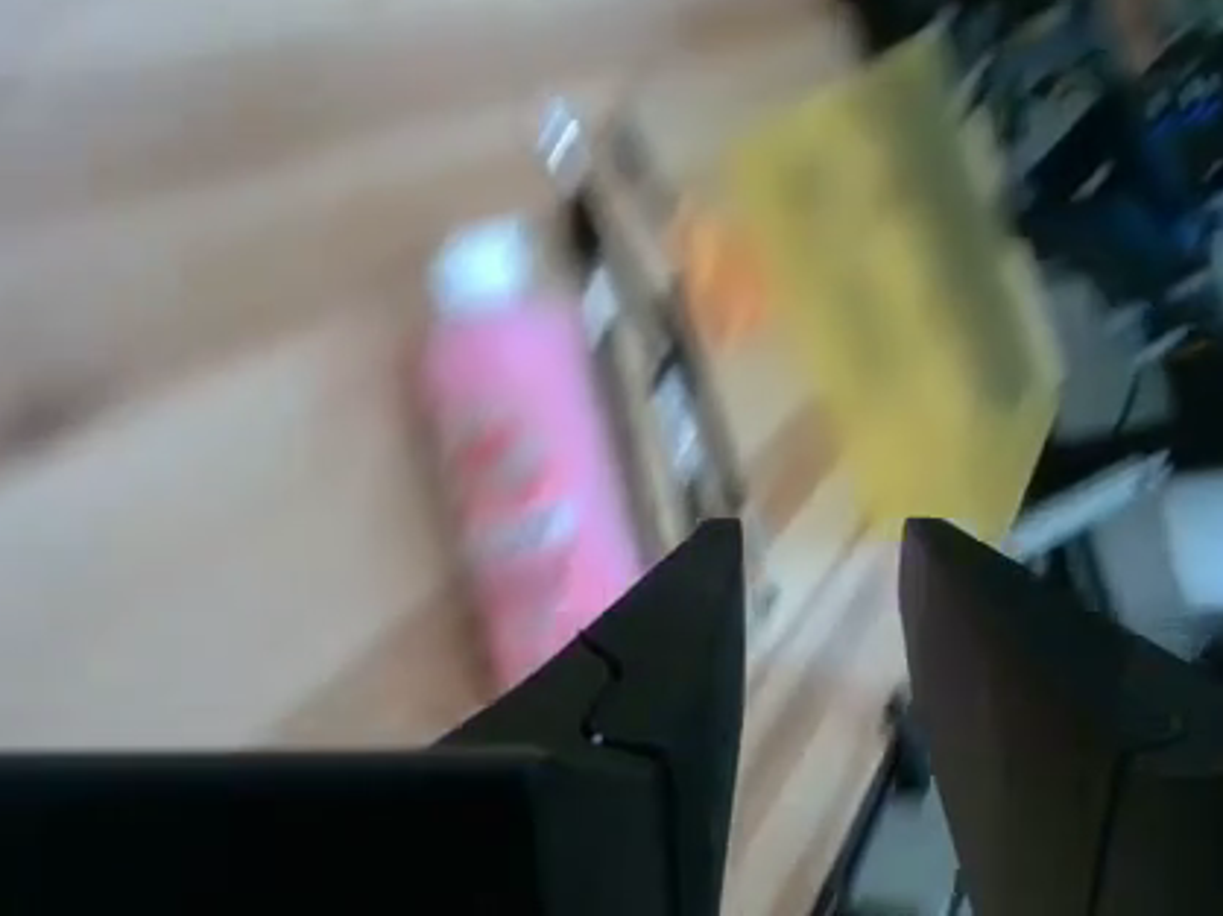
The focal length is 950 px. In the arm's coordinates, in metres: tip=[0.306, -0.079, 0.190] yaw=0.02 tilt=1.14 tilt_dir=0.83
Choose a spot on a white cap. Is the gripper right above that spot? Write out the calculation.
White cap: at (481, 273)
Where the gripper would land: (70, 663)
Offset right in the image ≈ 0.072 m
Offset up in the image ≈ 0.122 m
Image right, in the arm's axes = (cos(yaw), sin(yaw)) = (cos(0.02), sin(0.02)) = (1.000, 0.020)
Image up, in the arm's axes = (-sin(yaw), cos(yaw)) = (-0.020, 1.000)
Move = offset right × image right + offset up × image up = 0.072 × (1.000, 0.020) + 0.122 × (-0.020, 1.000) = (0.070, 0.123) m
New position = tip + move = (0.306, -0.079) + (0.070, 0.123) = (0.376, 0.044) m
Distance to move = √(0.070² + 0.123²) = 0.142 m
Lined up (within 0.02 m)? 0.142 ≥ 0.02, so no
